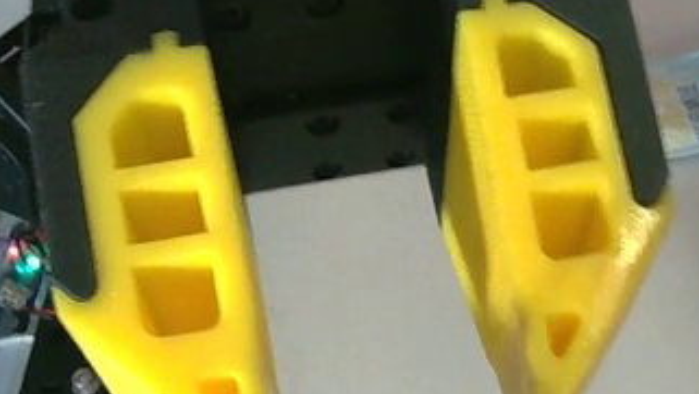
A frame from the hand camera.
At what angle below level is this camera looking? 42 degrees.
